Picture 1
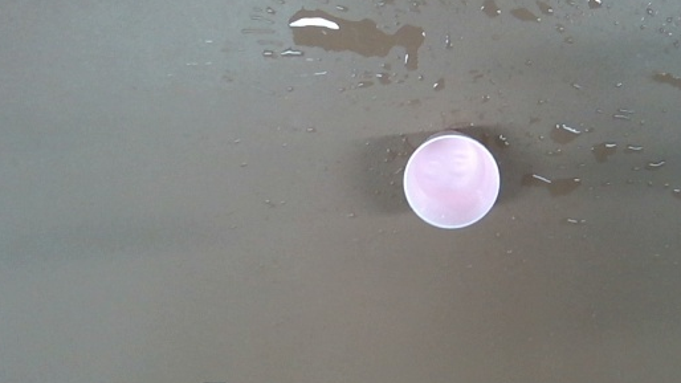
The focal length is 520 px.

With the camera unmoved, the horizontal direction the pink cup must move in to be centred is left.
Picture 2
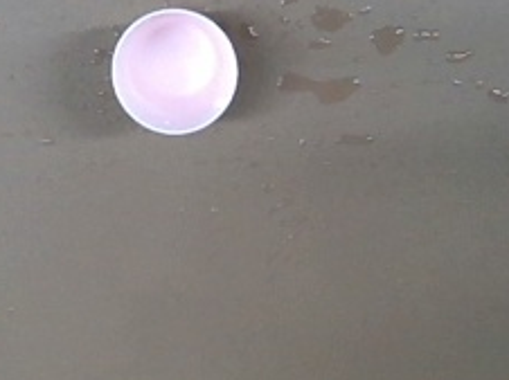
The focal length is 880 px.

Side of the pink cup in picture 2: left.
